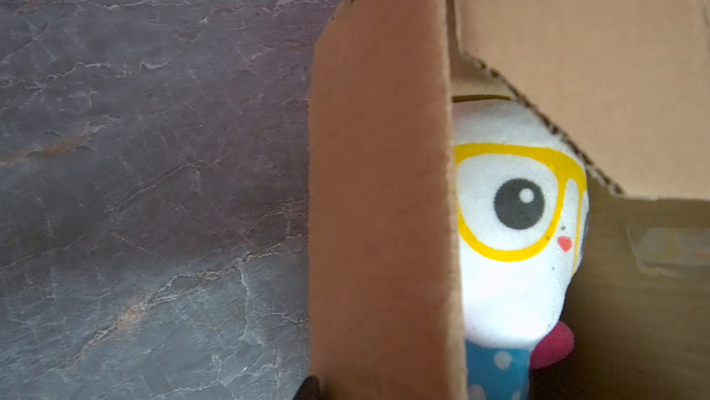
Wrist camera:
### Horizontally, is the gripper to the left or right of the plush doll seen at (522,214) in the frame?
left

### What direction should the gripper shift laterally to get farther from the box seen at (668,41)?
left

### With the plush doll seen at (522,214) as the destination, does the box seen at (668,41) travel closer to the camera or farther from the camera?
farther

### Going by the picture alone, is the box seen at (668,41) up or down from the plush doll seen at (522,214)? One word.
up

